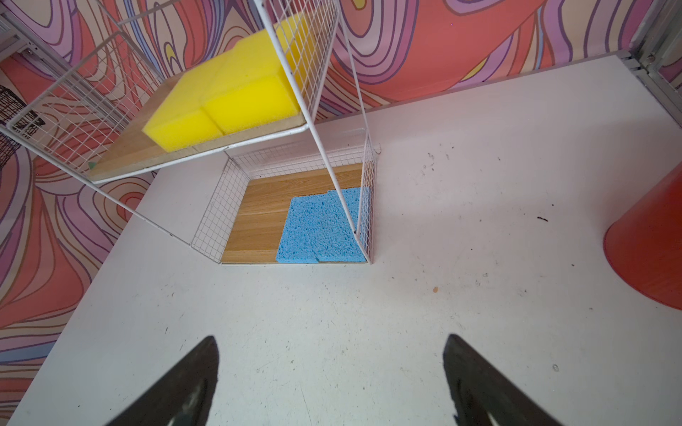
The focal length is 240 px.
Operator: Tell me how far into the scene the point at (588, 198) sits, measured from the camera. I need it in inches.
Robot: roughly 12.1 in
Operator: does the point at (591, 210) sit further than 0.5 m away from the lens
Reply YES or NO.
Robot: NO
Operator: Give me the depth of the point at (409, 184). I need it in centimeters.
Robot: roughly 41.5 cm
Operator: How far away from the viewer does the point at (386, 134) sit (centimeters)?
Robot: roughly 49.6 cm
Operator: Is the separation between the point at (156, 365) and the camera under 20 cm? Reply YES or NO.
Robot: NO
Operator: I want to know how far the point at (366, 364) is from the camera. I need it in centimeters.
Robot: roughly 30.2 cm
